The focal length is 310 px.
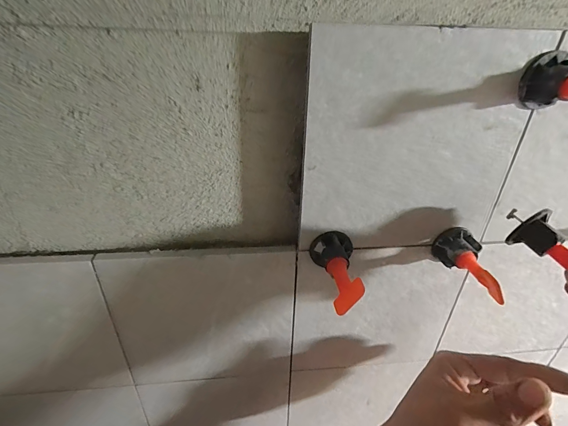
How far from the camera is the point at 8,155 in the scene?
0.192 meters

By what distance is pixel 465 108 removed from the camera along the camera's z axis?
19.5cm

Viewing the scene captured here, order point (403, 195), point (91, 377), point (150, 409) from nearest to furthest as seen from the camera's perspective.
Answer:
point (403, 195) → point (91, 377) → point (150, 409)

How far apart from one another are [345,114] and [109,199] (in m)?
0.171

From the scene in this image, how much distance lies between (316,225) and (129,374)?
0.225 m

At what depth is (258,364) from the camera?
301 millimetres

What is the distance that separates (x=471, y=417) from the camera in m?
0.211

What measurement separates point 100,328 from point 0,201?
11.7 cm

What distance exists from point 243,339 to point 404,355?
6.62 inches

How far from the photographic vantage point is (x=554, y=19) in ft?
0.648

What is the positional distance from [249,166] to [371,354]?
0.225 m

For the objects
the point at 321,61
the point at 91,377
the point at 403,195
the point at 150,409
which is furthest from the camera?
the point at 150,409

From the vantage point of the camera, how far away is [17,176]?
0.202 meters

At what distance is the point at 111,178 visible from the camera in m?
0.210

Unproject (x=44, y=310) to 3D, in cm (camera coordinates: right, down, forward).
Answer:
(-18.0, 7.3, 23.3)

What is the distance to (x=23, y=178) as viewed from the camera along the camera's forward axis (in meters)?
0.204

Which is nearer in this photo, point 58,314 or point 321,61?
point 321,61

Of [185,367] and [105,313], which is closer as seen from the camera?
[105,313]

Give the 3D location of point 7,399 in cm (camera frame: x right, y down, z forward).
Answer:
(-25.7, 17.3, 28.8)

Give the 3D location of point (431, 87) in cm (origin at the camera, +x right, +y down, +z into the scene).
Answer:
(8.8, -7.6, 18.6)

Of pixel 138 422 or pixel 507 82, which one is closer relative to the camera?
pixel 507 82

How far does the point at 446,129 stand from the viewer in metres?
0.200

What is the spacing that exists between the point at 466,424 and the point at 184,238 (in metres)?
0.240
